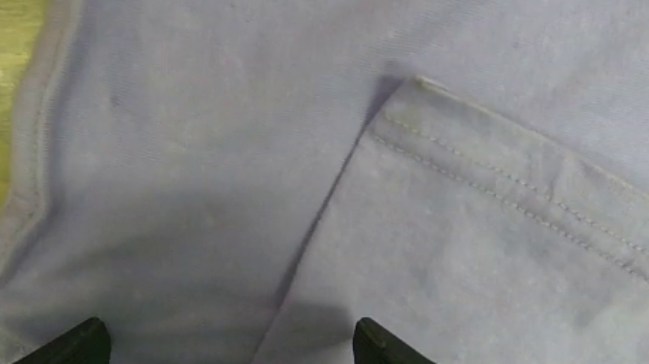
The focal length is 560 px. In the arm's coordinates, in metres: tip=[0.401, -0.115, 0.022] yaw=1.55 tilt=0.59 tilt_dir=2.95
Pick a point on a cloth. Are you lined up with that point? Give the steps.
Cloth: at (235, 187)
Spot straight below the gripper: (224, 322)
Error right in the image ≈ 0.003 m
Error up in the image ≈ 0.038 m
Image right, in the arm's axes = (cos(yaw), sin(yaw)) = (cos(1.55), sin(1.55)) = (0.021, 1.000)
Image up, in the arm's axes = (-sin(yaw), cos(yaw)) = (-1.000, 0.021)
Move = error right × image right + error up × image up = 0.003 × (0.021, 1.000) + 0.038 × (-1.000, 0.021) = (-0.038, 0.004) m
Target = tip + move = (0.401, -0.115) + (-0.038, 0.004) = (0.363, -0.111) m
Distance to move = √((-0.038)² + 0.004²) = 0.038 m
Lined up (within 0.02 m)? 0.038 ≥ 0.02, so no
